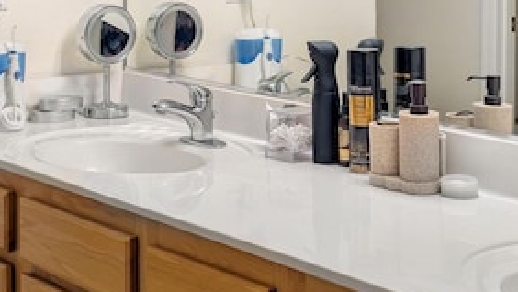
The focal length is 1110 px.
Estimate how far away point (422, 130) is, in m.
2.039
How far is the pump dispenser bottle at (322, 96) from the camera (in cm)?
231.2
